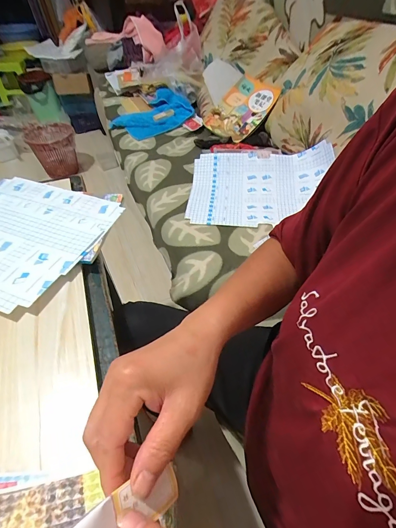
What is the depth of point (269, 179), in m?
0.744
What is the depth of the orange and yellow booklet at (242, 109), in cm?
106.6
